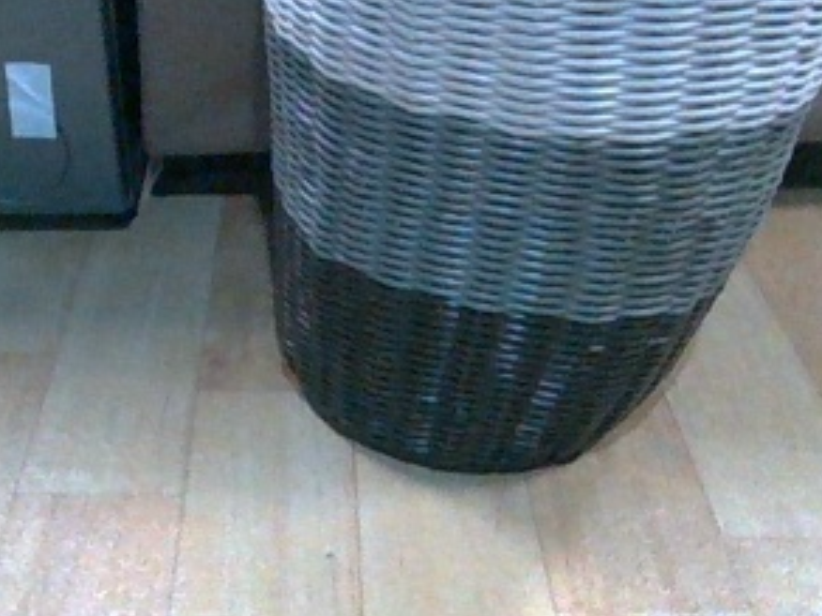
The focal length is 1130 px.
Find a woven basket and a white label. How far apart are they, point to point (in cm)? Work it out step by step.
Woven basket: pixel (564, 4), depth: about 61.9 cm
White label: pixel (32, 80), depth: about 101.6 cm
Gap across the image: about 37.2 cm
Depth gap = 101.6 - 61.9 = 39.7 cm
Distance = sqrt(gap across the image^2 + depth gap^2) = sqrt(37.2^2 + 39.7^2) = 54.4 cm
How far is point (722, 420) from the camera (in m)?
0.878
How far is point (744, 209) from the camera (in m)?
0.722
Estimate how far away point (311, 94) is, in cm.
73.8
